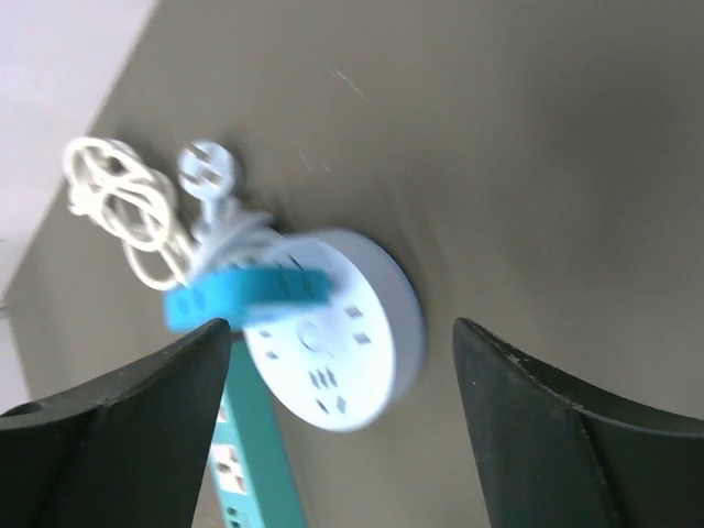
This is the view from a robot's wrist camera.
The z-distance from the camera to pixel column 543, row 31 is 157 mm.
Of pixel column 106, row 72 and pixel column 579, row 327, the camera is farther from pixel column 106, row 72.
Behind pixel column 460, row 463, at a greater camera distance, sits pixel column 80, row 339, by 347 mm.
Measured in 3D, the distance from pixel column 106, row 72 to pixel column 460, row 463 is 413 mm.
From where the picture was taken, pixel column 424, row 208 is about 201 mm away.
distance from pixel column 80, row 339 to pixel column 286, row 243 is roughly 476 mm
